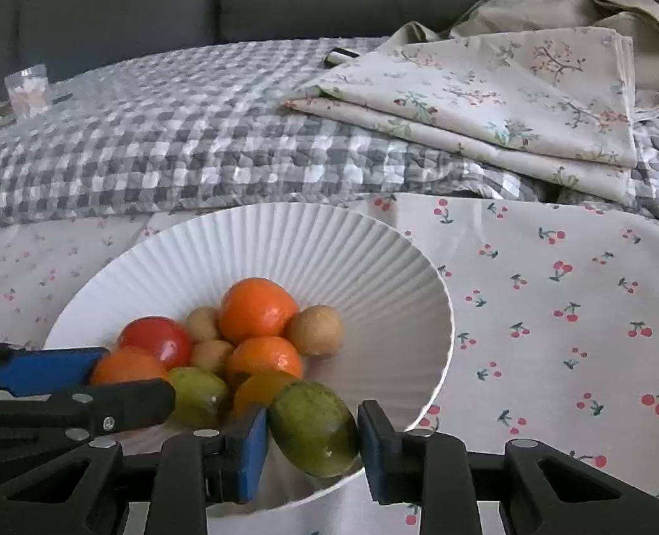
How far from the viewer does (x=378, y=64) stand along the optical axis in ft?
1.578

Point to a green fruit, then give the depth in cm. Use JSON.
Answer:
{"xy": [314, 428], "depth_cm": 12.7}

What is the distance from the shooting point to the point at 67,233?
0.410 m

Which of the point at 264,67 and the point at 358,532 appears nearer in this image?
the point at 358,532

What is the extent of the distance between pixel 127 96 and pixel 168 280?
1.278ft

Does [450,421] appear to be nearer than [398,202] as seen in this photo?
Yes

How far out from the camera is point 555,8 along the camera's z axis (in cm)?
46.9

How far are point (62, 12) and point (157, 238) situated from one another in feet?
3.204

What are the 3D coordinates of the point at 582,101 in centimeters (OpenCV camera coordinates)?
(22.9, -15.3, 37.0)

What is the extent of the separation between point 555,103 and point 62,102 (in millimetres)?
697

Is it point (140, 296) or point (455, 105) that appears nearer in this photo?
point (140, 296)

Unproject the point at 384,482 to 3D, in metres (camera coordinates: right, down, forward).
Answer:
(0.012, 0.045, 0.093)

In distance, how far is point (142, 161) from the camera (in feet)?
1.361

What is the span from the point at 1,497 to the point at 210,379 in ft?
0.499

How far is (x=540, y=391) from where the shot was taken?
0.211m

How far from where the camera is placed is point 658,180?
12.13 inches

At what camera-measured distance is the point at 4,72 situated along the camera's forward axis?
96.0 centimetres

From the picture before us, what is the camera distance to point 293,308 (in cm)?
24.8

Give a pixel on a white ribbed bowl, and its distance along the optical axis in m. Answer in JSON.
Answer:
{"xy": [378, 272], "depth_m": 0.262}
